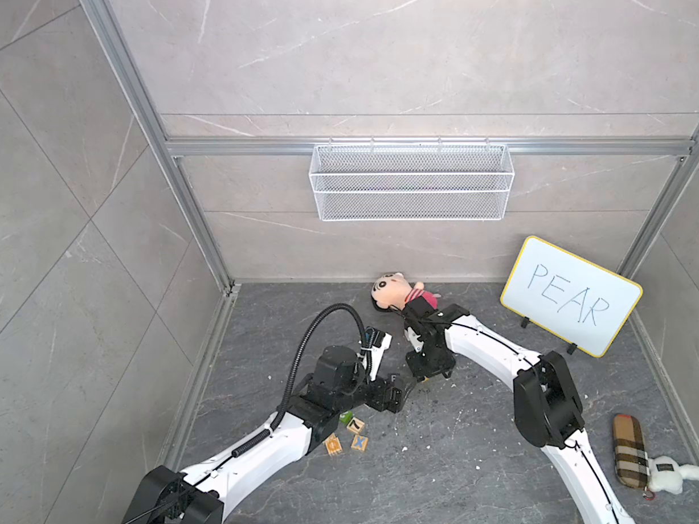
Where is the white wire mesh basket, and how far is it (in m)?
(474, 191), 0.897 m
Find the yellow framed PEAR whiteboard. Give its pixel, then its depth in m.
(590, 307), 1.019 m
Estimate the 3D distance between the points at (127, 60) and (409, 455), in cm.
96.5
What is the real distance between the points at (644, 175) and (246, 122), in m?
0.936
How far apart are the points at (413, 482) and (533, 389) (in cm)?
39.0
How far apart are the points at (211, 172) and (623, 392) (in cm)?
113.2
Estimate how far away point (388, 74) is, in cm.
83.3
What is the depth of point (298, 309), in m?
1.171
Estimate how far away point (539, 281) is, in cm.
106.9
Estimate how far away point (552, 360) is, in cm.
64.2
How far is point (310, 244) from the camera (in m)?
1.166
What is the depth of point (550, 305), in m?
1.074
